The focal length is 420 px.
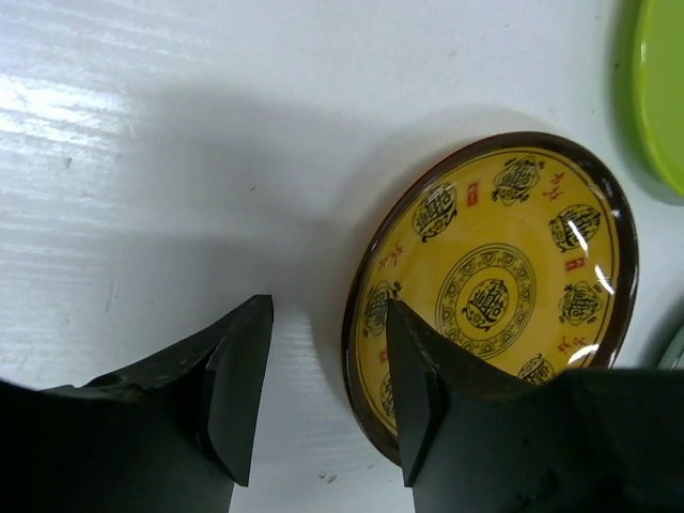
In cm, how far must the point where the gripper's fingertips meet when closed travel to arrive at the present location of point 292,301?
1.3

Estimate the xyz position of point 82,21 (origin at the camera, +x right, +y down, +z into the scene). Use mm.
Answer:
(-70, -65, 113)

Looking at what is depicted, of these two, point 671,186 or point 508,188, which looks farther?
point 671,186

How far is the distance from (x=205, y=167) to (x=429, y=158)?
3.23 inches

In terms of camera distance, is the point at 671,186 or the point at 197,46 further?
the point at 671,186

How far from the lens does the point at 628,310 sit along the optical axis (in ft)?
0.672

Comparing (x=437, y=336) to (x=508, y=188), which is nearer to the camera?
(x=437, y=336)

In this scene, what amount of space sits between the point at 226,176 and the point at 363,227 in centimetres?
5.3

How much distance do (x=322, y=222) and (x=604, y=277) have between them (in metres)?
0.144

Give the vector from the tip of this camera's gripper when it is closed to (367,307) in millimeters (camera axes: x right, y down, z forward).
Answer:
(15, 1, 8)

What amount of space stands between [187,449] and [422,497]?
4.4 centimetres

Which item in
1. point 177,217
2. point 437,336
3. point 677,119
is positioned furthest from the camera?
point 677,119

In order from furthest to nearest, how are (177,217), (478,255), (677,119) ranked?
(677,119) > (478,255) > (177,217)

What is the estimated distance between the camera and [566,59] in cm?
17.4

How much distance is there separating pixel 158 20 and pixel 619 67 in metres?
0.189

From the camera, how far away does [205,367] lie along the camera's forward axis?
0.279 feet

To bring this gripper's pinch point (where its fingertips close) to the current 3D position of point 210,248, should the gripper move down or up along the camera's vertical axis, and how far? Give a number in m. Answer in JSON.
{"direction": "up", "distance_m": 0.021}

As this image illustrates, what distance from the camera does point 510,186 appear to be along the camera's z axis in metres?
0.172

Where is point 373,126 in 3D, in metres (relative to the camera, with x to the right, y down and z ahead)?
(0.011, -0.048, 0.150)

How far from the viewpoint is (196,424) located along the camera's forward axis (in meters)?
0.077

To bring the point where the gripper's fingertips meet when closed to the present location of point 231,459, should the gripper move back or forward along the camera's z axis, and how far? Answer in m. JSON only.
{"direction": "back", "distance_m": 0.050}

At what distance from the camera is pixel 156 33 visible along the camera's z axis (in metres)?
0.120

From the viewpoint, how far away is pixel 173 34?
12.1cm

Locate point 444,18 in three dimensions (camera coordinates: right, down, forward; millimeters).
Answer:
(37, -87, 150)

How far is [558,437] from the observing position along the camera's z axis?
35 mm

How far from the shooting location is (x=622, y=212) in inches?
7.32

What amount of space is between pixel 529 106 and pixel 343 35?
0.085 meters
